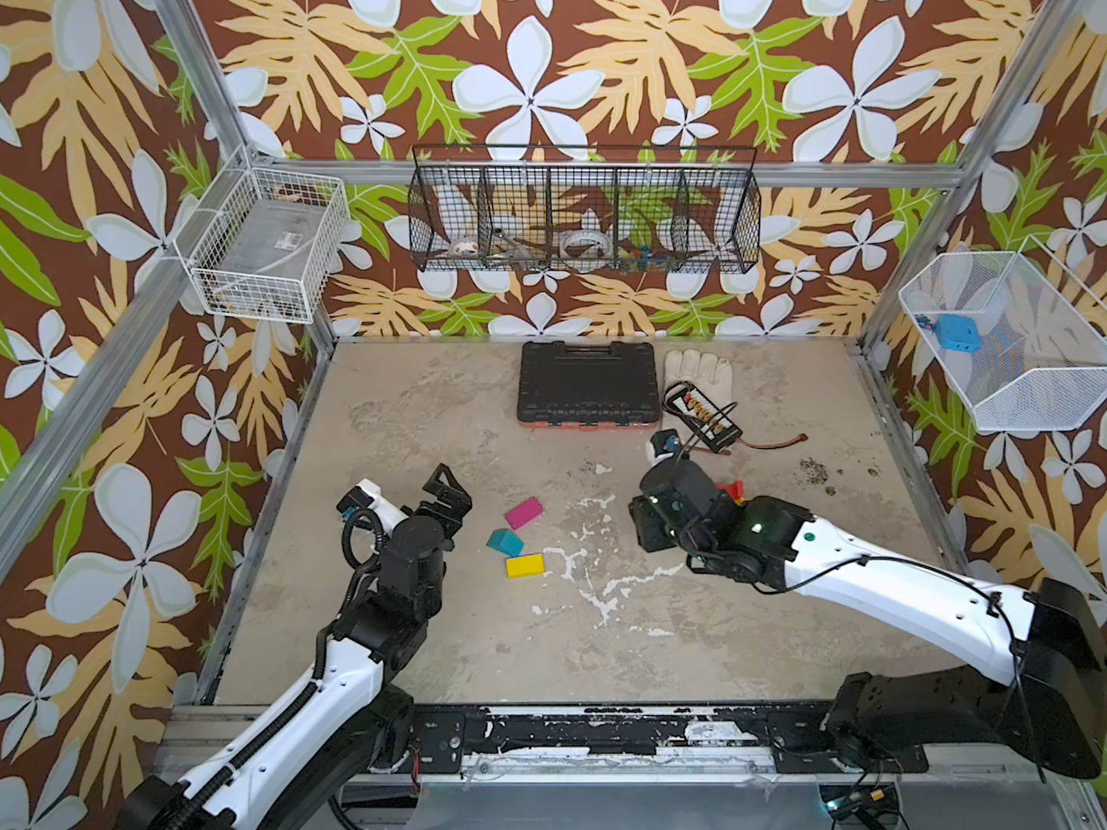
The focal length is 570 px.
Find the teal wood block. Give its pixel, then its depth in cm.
(505, 541), 91.4 cm
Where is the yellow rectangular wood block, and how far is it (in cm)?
(516, 566), 90.7 cm
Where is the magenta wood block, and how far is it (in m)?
(531, 510), 0.970 m
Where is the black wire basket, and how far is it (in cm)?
(504, 207), 99.0 cm
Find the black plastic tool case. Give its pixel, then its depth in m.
(614, 386), 1.098 m
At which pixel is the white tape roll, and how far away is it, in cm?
(582, 243), 100.6 cm
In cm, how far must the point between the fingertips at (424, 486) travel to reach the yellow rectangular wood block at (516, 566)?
20.6
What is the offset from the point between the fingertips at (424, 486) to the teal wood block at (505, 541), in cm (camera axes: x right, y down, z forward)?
10.9, 10.3, 8.8
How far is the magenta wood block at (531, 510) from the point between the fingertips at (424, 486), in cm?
21.4
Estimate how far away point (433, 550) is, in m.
0.618
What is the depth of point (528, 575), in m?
0.914
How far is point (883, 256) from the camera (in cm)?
110.3
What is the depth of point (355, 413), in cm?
111.0
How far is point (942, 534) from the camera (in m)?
0.987
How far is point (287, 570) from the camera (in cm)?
92.3
